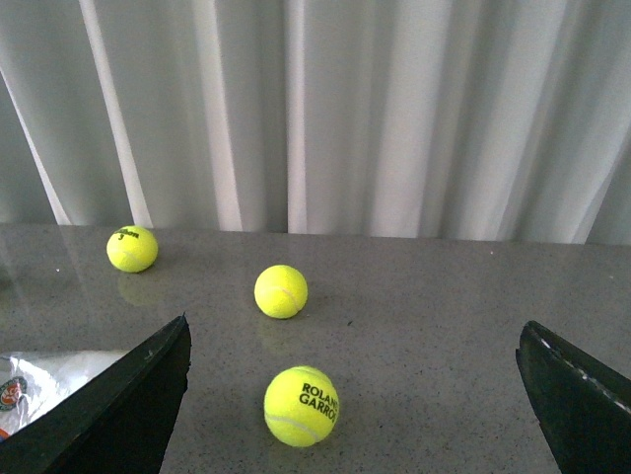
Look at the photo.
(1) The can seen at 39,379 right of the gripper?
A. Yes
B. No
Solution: B
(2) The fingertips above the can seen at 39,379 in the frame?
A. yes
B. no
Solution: A
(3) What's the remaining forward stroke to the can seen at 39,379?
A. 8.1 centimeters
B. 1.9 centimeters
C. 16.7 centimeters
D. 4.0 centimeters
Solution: C
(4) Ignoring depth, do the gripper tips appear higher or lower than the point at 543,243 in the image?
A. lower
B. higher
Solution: A
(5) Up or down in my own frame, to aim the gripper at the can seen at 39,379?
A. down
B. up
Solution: A
